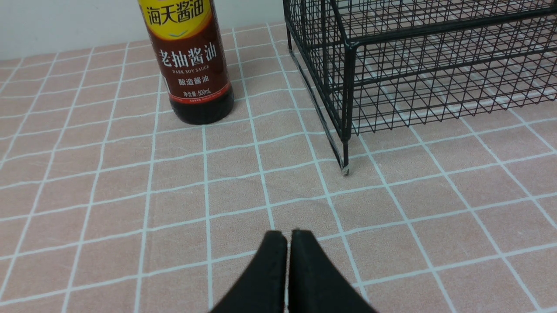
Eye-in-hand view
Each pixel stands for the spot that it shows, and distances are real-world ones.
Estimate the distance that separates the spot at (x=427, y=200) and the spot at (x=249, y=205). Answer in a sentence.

The spot at (x=427, y=200) and the spot at (x=249, y=205) sit about 0.138 meters from each other.

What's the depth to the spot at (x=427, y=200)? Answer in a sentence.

The estimated depth of the spot at (x=427, y=200) from the camera is 0.303 meters.

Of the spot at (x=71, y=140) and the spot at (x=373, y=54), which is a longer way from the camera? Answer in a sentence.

Between the spot at (x=71, y=140) and the spot at (x=373, y=54), the more distant from the lens is the spot at (x=373, y=54).

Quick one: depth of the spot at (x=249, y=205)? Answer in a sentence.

The depth of the spot at (x=249, y=205) is 0.310 meters.

